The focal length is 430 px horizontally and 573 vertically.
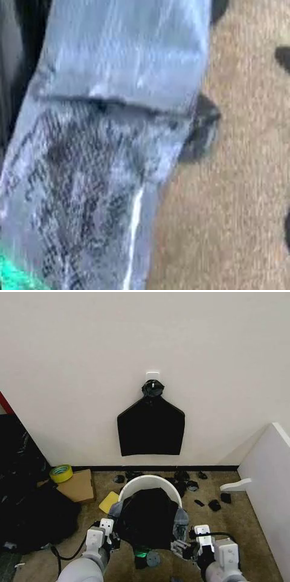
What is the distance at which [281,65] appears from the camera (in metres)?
0.504

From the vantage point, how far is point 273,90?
19.48 inches

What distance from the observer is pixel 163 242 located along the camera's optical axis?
0.434m

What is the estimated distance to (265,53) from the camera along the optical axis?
0.507m

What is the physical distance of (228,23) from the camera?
0.515 metres

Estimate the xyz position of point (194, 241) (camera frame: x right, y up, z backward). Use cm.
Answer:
(4.7, -7.2, -43.8)

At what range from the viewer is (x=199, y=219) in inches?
17.53

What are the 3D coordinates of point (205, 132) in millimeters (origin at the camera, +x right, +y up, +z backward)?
(59, 9, -473)

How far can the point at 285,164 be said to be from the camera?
472 mm

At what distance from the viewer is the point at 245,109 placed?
48.6cm

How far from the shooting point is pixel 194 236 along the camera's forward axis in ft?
1.444
